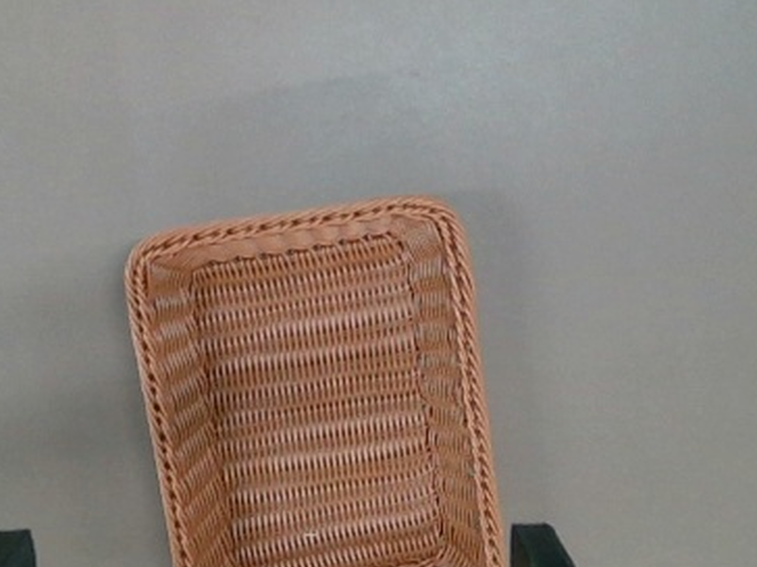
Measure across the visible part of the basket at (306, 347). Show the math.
Actual size: about 23.5 cm
Edges: (156, 457), (484, 410)
Apparent size = sqrt((484 - 156)^2 + (457 - 410)^2) = 331 px
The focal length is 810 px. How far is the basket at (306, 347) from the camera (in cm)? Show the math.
Depth = focal length * actual size / apparent size = 810 * 23.5 / 331 = 57.5 cm
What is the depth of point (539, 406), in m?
0.637
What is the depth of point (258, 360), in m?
0.624
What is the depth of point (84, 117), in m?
0.607
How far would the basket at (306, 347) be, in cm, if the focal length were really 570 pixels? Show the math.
Depth = focal length * actual size / apparent size = 570 * 23.5 / 331 = 40.5 cm
